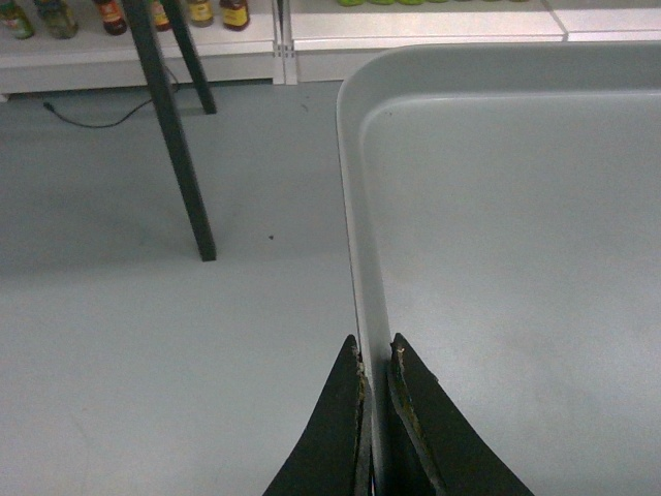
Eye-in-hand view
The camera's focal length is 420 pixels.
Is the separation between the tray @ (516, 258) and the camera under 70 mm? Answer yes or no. No
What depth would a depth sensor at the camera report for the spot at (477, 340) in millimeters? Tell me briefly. Along the camera's viewing axis, the spot at (477, 340) is 107 mm out.
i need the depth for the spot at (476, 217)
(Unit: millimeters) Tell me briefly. In this image, the depth of the spot at (476, 217) is roughly 129 mm.
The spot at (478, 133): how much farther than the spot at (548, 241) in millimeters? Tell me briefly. In this image, the spot at (478, 133) is behind the spot at (548, 241) by roughly 24 mm.
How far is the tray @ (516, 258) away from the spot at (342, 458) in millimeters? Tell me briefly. The vector from the tray @ (516, 258) to the spot at (342, 458) has a length of 83 mm.
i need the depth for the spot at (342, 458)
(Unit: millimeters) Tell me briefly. Measured from the camera, the spot at (342, 458) is 65 mm away.
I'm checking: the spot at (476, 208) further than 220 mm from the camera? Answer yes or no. No
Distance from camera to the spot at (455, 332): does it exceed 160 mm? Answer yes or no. No
